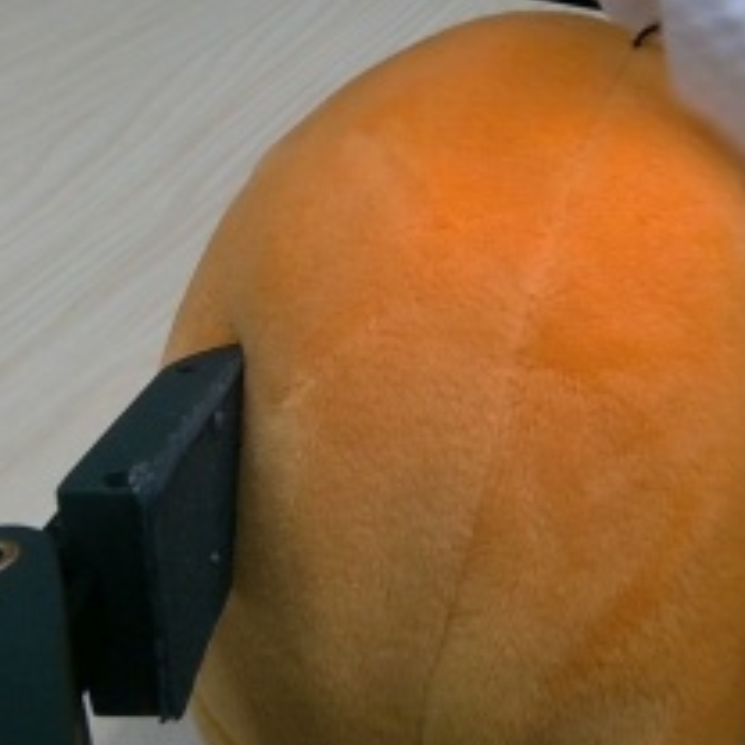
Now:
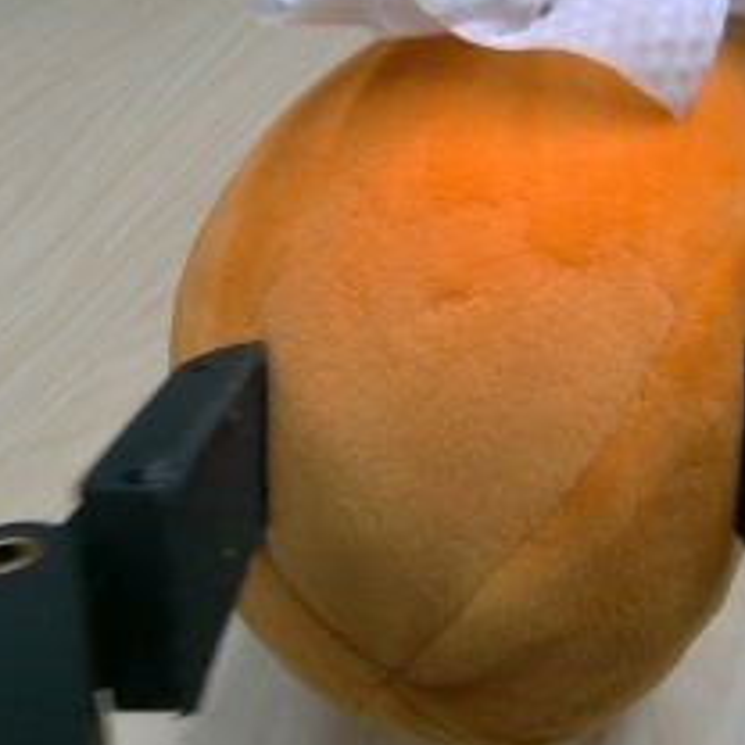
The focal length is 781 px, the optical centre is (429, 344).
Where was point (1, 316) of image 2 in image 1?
[99, 240]
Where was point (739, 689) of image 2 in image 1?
out of view
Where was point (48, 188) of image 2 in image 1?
[140, 125]
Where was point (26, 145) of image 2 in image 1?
[116, 83]
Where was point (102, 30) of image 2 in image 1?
out of view
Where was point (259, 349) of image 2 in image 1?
on the gripper
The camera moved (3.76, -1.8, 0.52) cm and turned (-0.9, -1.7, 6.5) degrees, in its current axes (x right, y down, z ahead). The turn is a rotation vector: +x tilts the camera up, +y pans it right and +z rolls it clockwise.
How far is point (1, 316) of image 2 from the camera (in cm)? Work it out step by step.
Match in image 1: (99, 240)
Lens distortion: small
Corrected for the turn = (99, 240) rotated by (0.9, 1.7, -6.5) degrees = (115, 265)
Parallax in x = 115 - 1 = 114 px
Pixels from centre = 115 - 429 = -314 px
Depth = (focal length * move right - pixels from centre * move ahead) / parallax = (781 * 3.76 - (-314) * 0.52) / 114 = (2936.56 - (-163.28)) / 114 = 3099.84 / 114 = 27.2 cm
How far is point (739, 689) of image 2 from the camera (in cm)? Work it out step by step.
Match in image 1: out of view, so can't triangulate
Depth ~ 16.0 cm
